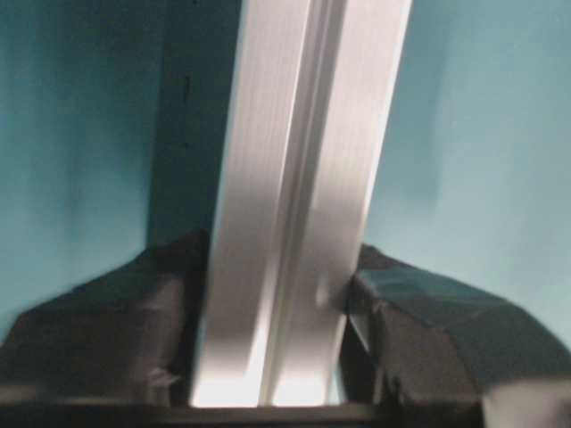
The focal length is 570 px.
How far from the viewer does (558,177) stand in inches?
6.76

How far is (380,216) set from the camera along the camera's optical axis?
17.2 centimetres

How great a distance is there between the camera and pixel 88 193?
0.160 m

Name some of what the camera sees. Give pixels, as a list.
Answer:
- rail (294, 177)

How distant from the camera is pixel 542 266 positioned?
180 mm

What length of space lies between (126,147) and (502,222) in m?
0.115

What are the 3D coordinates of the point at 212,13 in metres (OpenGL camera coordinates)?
(-0.016, 0.052, -0.149)

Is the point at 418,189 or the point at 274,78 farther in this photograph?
the point at 418,189

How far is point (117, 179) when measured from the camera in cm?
16.0

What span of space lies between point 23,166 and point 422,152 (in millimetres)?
114

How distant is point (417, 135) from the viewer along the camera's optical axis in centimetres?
16.6

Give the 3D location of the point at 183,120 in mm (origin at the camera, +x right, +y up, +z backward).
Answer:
(-25, 25, -157)

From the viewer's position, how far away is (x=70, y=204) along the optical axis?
161 millimetres

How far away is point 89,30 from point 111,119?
24 millimetres

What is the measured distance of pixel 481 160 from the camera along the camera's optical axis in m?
0.169

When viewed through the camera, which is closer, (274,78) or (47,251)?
(274,78)
